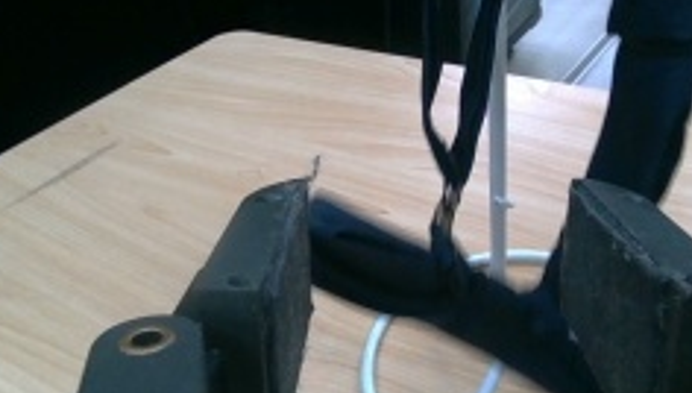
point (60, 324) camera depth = 330 mm
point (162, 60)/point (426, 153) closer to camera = Point (426, 153)
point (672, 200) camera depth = 338 mm
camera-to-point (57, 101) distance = 1169 mm
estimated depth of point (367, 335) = 292 mm
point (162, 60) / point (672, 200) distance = 1183 mm
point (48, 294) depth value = 350 mm
